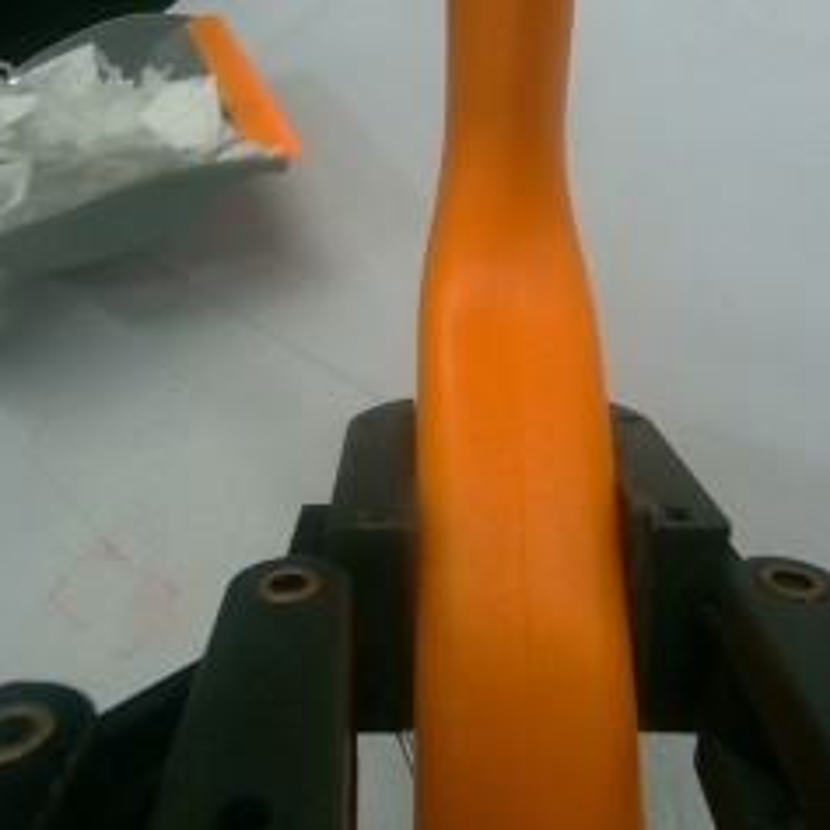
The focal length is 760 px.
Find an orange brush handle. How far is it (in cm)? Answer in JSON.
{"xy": [527, 719], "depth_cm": 7.4}
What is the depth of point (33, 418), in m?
0.29
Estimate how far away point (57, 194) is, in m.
0.27
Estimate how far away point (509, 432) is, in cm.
8.8
